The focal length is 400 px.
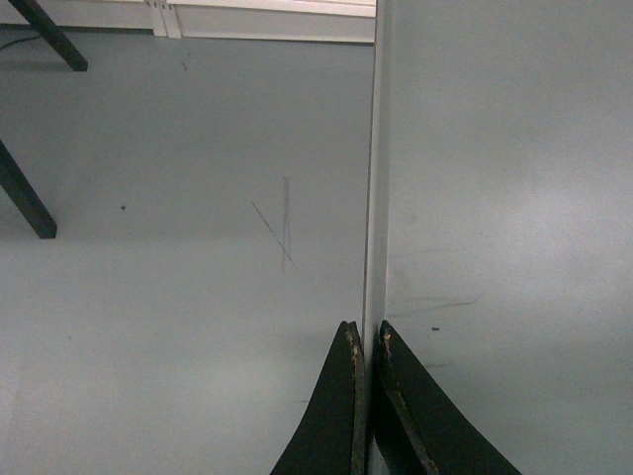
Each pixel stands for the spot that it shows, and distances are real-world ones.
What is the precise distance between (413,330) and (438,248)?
0.02m

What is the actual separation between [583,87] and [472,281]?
7.8 cm

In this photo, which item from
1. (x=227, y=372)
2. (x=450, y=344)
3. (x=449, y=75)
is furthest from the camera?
(x=227, y=372)

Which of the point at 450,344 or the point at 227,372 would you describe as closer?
the point at 450,344

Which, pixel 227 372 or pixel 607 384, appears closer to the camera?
pixel 607 384

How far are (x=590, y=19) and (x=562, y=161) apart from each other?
0.184 feet

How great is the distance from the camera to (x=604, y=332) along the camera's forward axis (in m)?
0.11

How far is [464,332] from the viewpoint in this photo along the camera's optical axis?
10.6cm

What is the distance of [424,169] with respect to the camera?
11.9 centimetres

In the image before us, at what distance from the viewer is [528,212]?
0.396ft

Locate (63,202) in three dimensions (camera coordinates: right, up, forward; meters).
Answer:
(-0.663, 0.108, 1.006)

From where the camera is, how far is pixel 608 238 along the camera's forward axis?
0.12m

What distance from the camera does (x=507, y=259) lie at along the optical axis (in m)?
0.12

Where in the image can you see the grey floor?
(178, 247)

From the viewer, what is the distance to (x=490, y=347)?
10.8cm

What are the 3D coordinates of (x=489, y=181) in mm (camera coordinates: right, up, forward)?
(49, 19, 120)

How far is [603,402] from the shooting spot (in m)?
0.11
